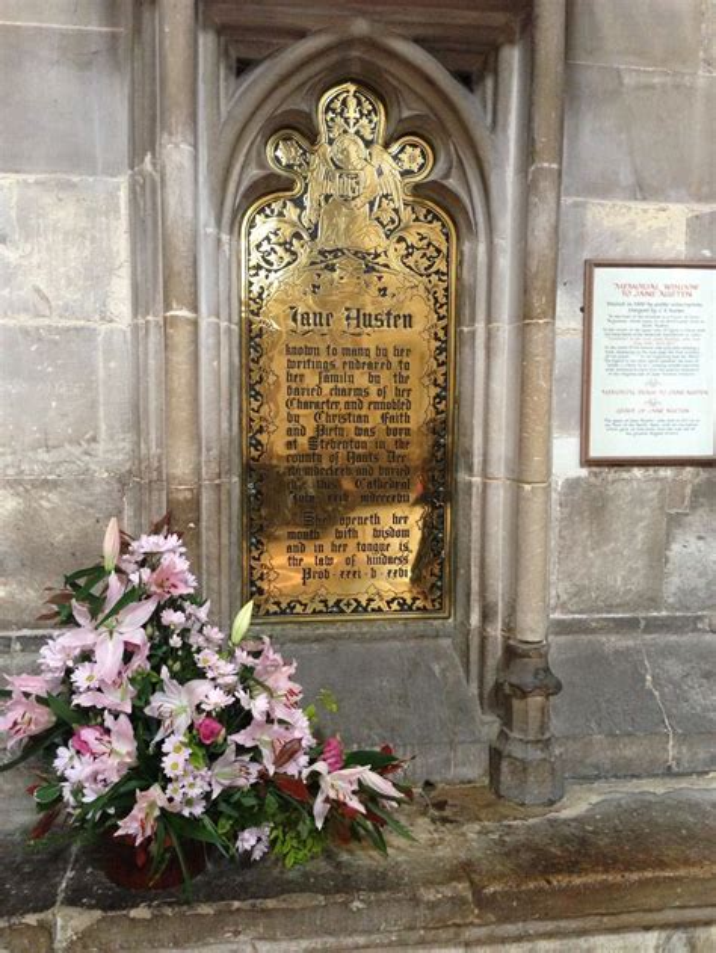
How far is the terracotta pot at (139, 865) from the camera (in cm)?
213.1
